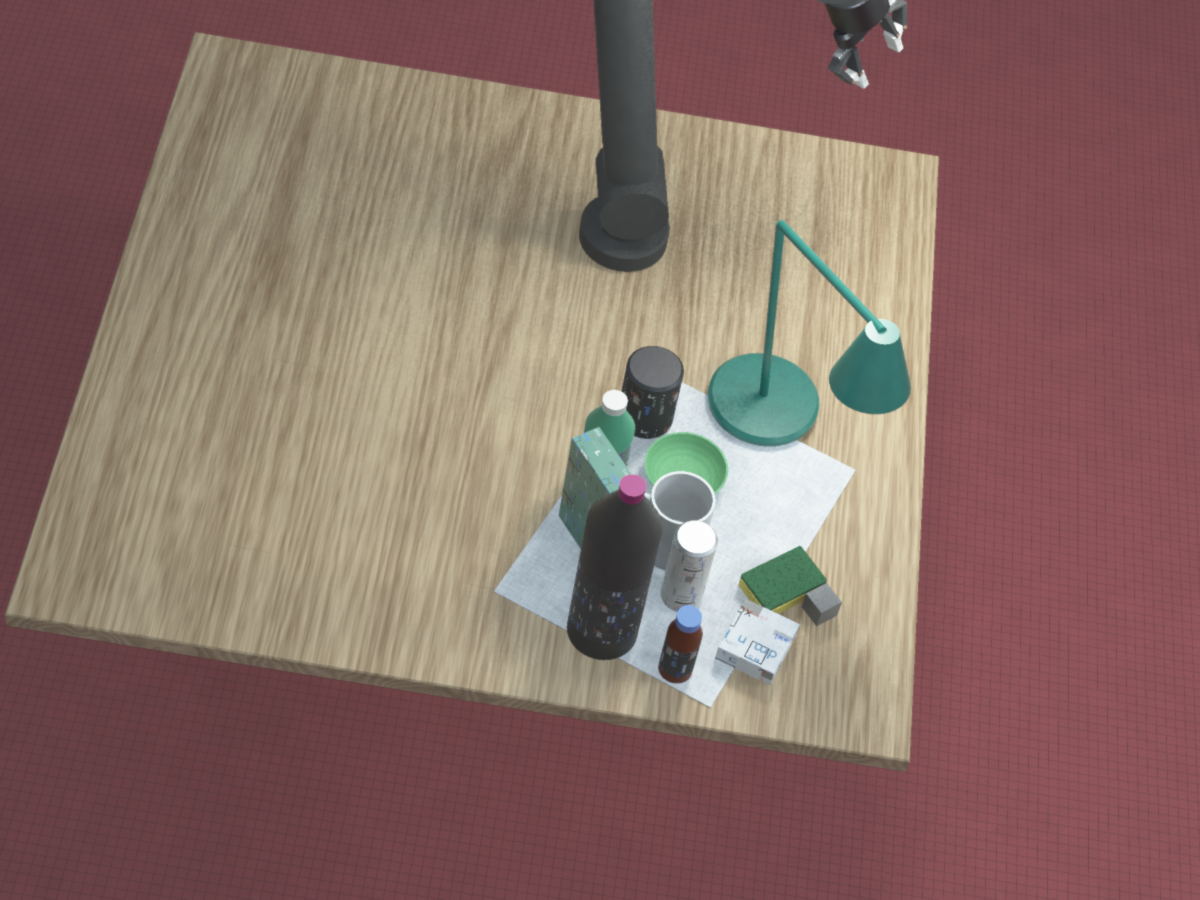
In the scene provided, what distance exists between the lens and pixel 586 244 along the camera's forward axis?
3148mm

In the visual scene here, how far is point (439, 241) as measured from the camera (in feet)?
10.34

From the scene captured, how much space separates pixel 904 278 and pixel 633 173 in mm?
438

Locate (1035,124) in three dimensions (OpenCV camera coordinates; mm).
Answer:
(812, -607, 4286)

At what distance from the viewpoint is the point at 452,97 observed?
3310mm

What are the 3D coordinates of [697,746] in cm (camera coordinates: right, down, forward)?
(14.6, 44.4, 344.3)

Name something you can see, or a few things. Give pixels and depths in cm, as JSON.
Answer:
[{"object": "box", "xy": [757, 641], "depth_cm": 279.6}, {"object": "bowl", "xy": [687, 458], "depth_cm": 297.4}]

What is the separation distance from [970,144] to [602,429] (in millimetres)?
1662

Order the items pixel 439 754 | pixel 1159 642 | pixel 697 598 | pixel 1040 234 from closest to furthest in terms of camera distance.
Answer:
pixel 697 598 → pixel 439 754 → pixel 1159 642 → pixel 1040 234

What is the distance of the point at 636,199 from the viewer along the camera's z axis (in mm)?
3046

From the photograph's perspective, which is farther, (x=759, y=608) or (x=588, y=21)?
(x=588, y=21)

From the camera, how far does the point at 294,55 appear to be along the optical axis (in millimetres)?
3325

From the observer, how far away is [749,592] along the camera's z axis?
285.1 centimetres

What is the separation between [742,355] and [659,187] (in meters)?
0.25

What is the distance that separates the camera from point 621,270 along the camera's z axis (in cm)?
314.8

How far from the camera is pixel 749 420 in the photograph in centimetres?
300.4

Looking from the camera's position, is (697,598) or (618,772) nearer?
(697,598)

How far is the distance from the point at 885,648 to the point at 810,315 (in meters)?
0.53
